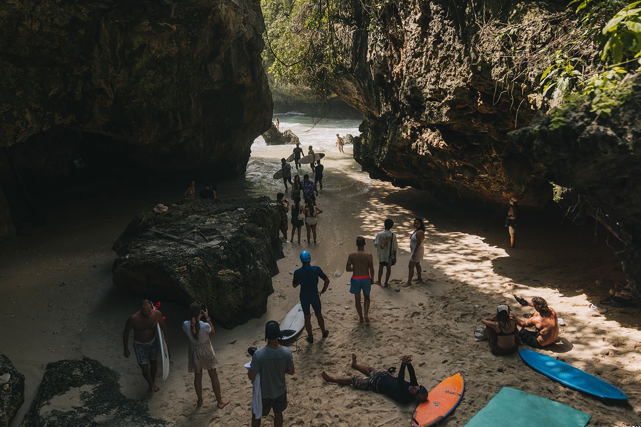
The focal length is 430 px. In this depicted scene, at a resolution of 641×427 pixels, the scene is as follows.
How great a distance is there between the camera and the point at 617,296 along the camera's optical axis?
266 inches

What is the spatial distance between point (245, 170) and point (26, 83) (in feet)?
34.5

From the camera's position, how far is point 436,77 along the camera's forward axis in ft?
31.8

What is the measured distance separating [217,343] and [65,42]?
7.05 metres

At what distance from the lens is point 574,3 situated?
23.1ft

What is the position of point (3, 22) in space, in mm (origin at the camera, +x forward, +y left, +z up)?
(7934, 5830, 3532)

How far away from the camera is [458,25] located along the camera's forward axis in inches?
358

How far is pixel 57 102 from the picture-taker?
9715mm

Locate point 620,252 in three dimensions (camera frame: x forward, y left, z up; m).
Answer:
(5.63, -3.97, -0.52)

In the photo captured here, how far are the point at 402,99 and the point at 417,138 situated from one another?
3.68 ft

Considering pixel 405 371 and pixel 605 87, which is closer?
pixel 605 87

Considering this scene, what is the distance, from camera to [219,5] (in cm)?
1162

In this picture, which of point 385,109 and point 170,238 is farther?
point 385,109

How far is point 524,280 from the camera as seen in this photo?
823cm

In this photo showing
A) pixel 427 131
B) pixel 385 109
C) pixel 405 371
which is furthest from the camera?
pixel 385 109

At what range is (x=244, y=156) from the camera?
18206mm

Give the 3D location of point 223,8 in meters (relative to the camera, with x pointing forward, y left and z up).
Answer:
(11.87, 2.71, 5.72)

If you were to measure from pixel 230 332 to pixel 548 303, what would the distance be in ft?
17.6

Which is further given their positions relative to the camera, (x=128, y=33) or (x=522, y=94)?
(x=128, y=33)

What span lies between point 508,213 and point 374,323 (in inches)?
196

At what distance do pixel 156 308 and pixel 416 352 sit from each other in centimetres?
371

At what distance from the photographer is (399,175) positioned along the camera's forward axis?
13538 millimetres

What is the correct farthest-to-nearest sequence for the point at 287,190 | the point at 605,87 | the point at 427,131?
1. the point at 287,190
2. the point at 427,131
3. the point at 605,87
